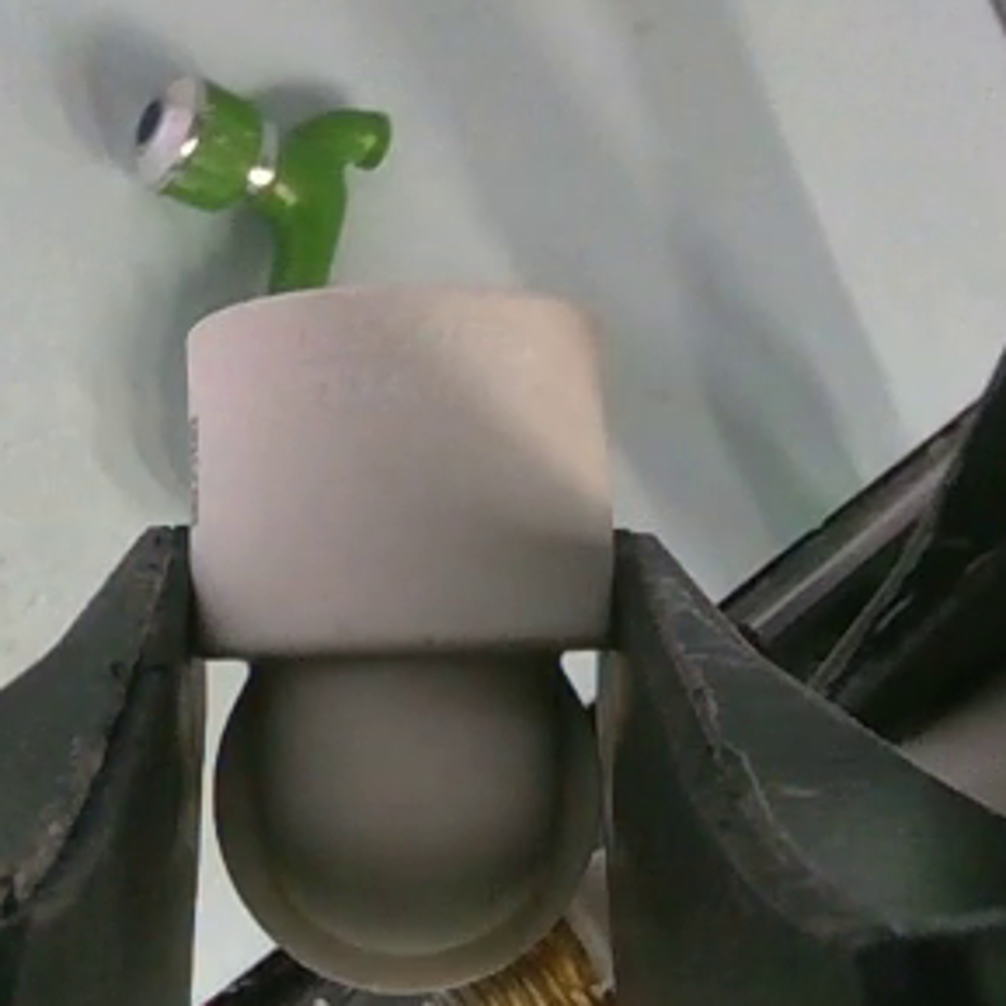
1. Suppose you stand behind the camera facing the same way. Which shoulder, right or left, is the green faucet closer to?
left
2. After a top-bottom mirror of this image, would the green faucet sit in the left or right half?
left
